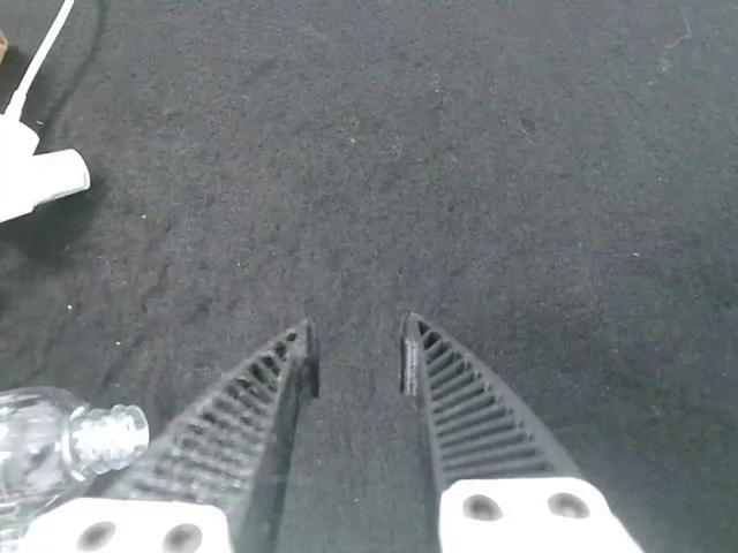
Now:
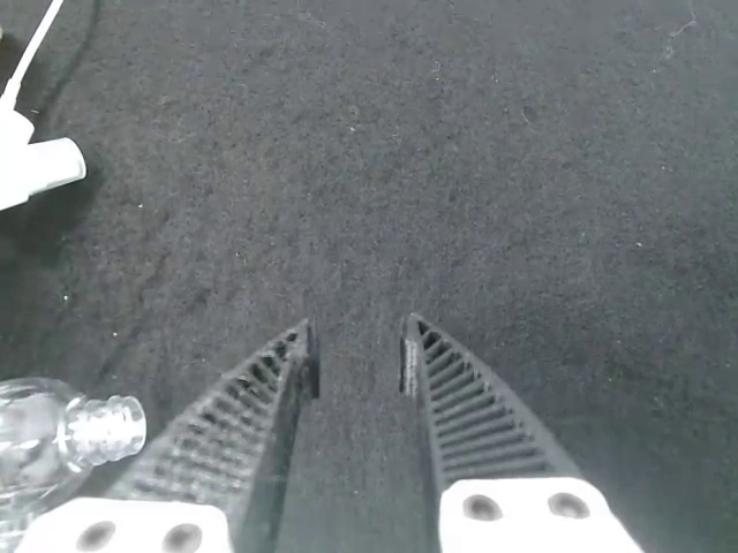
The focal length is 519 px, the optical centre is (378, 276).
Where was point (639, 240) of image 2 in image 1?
[636, 250]
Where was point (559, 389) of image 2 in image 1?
[558, 398]
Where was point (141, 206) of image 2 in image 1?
[144, 217]
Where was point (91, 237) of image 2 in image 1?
[95, 247]
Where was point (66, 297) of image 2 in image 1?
[70, 307]
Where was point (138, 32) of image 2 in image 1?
[142, 45]
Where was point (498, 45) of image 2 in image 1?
[496, 57]
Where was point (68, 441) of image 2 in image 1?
[72, 450]
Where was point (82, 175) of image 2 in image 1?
[86, 186]
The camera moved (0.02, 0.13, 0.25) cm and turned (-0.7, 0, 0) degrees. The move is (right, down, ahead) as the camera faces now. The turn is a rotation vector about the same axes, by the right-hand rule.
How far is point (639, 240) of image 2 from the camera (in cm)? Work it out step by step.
Match in image 1: (636, 250)
Lens distortion: small
Without the rotation = (636, 250) rotated by (0.7, 0, 0) degrees = (636, 244)
Shift in y = 244 − 240 = 4 px, too small to triangulate
Depth by eye ≈ 20.1 cm
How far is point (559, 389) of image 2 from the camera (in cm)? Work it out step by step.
Match in image 1: (558, 398)
Lens distortion: small
Without the rotation = (558, 398) rotated by (0.7, 0, 0) degrees = (557, 391)
Shift in x = 557 − 559 = -2 px, too small to triangulate
Depth by eye ≈ 18.2 cm
